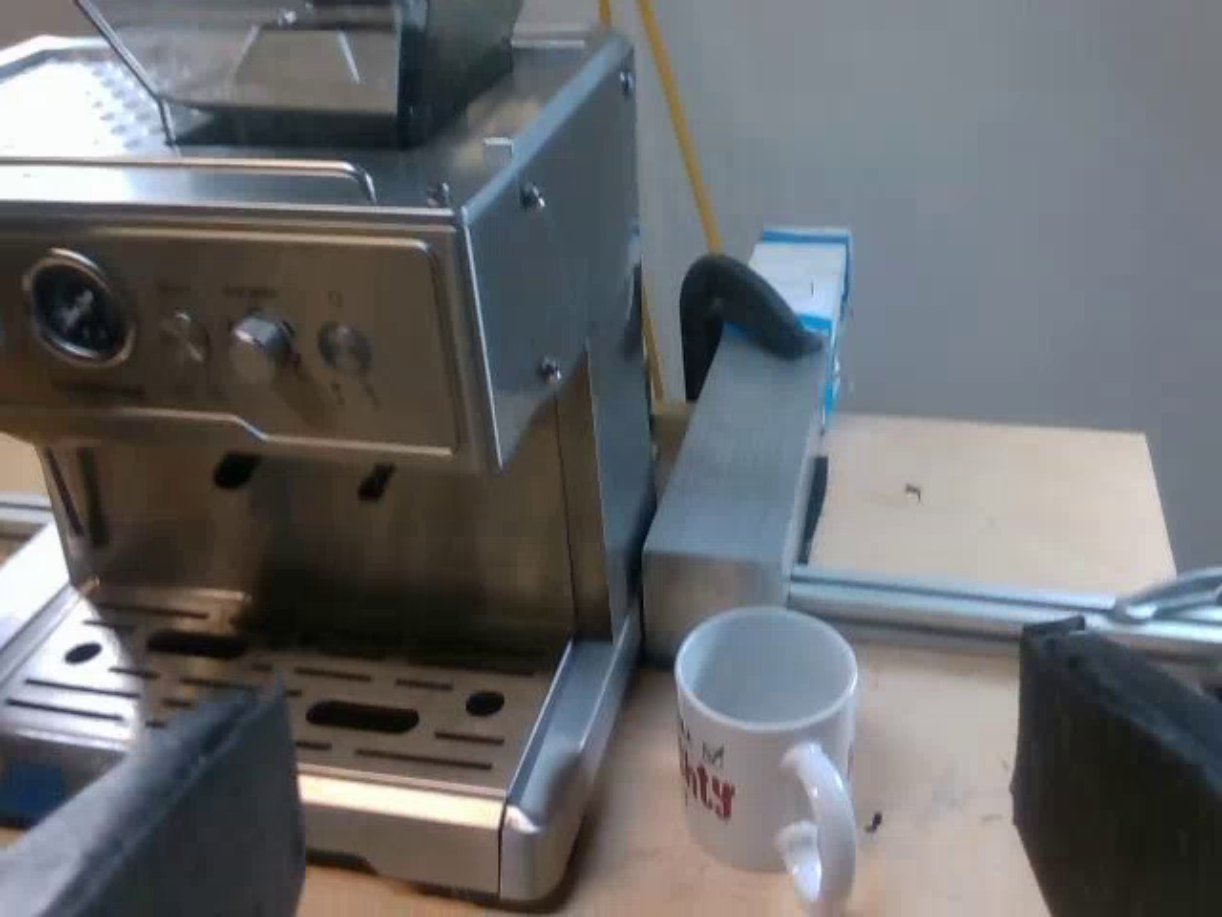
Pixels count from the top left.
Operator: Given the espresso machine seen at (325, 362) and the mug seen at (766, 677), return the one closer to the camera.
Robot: The espresso machine is in front.
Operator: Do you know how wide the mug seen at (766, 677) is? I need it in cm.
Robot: Something like 7.6 centimetres.
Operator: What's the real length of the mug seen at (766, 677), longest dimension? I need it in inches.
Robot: Somewhere around 4.6 inches.
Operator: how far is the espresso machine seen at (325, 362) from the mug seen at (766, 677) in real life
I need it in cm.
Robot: I get 27.1 centimetres.
